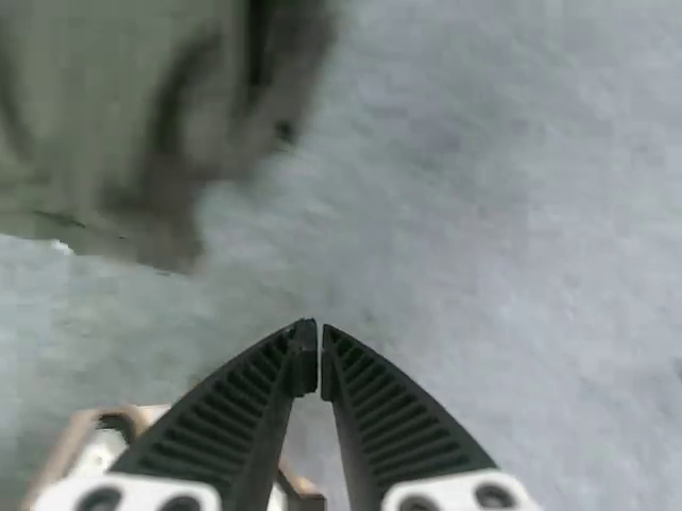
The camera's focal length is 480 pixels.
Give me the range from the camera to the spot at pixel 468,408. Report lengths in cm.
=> 26.1cm
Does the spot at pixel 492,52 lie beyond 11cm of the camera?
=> yes
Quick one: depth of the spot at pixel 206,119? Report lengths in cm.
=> 21.6cm
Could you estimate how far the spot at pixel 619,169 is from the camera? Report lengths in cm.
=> 25.2cm
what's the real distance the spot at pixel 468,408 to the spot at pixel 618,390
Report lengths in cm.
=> 9.0cm
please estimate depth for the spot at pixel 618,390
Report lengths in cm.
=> 27.4cm
